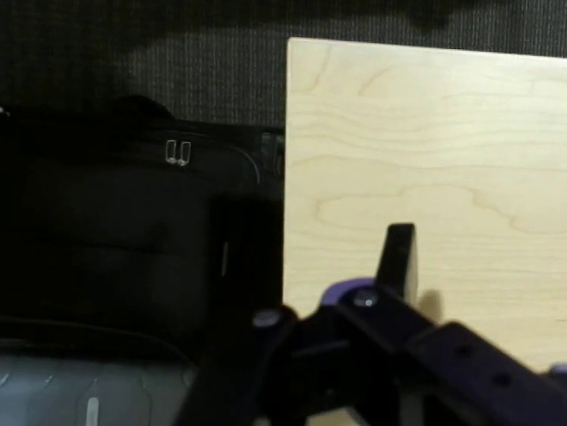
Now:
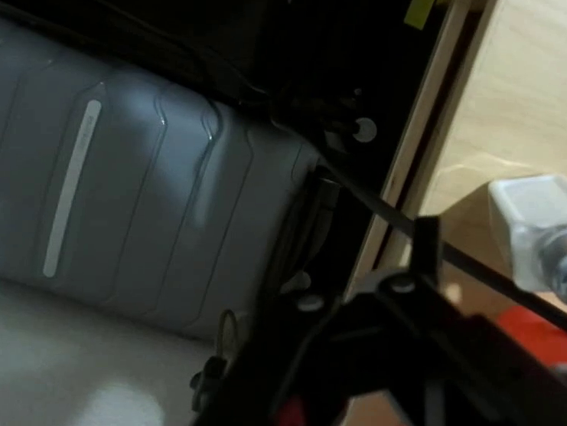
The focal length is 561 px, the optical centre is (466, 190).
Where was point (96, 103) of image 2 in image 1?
[94, 399]
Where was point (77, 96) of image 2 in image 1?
[78, 399]
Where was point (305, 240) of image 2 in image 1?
out of view
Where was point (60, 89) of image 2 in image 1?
[62, 397]
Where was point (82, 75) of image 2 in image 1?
[77, 380]
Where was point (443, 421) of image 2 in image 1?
on the gripper
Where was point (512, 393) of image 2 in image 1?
on the gripper
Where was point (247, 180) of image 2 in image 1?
hidden
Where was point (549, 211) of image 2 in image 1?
out of view
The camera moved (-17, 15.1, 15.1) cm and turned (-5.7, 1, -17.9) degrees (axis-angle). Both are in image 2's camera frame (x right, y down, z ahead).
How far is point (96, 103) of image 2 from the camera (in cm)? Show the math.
Same point in image 1: (94, 399)
Lens distortion: small
With the camera's turn undone = (94, 399) rotated by (5.7, -1, 17.9) degrees = (50, 217)
Disparity in y = 217 - 103 = 114 px
Pixels from centre = 217 - 190 = 27 px
Depth = (focal length × move down - pixels from centre × move ahead) / disparity = (561 × 15.1 - 27 × 15.1) / 114 = (8471.1 - 407.7) / 114 = 8063.4 / 114 = 70.7 cm
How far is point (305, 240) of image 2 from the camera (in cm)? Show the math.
Same point in image 1: out of view, so can't triangulate
Depth by eye ≈ 90.4 cm
